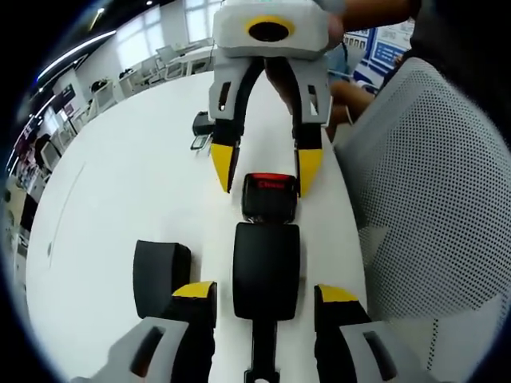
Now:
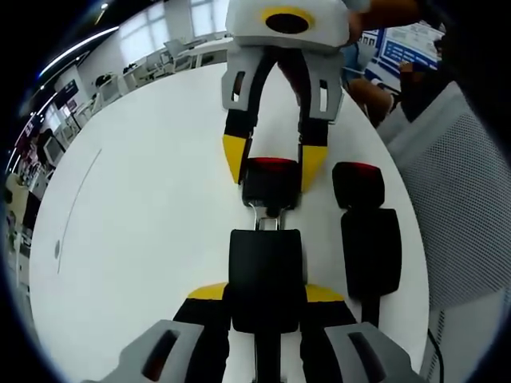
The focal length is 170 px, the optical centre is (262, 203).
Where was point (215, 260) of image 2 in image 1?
hidden
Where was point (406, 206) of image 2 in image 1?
[344, 217]
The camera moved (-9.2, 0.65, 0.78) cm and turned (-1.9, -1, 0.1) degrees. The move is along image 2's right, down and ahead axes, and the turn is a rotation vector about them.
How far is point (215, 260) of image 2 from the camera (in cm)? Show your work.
Same point in image 1: hidden, so can't triangulate
Depth ≈ 14.1 cm
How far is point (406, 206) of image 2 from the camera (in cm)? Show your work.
Same point in image 1: (344, 217)
Lens distortion: too large to triangulate
Depth ≈ 16.1 cm
